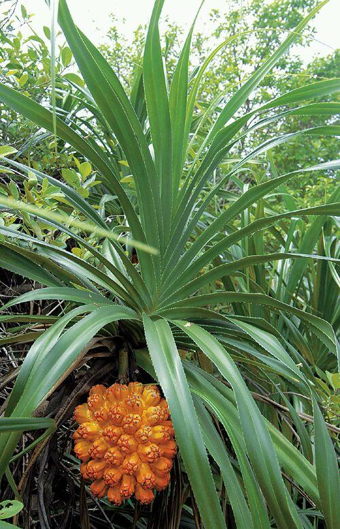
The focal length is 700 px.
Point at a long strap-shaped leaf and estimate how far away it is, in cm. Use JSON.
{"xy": [184, 420], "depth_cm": 114.1}
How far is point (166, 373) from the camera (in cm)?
120.3
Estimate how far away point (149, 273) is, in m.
1.456
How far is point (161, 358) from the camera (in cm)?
123.2
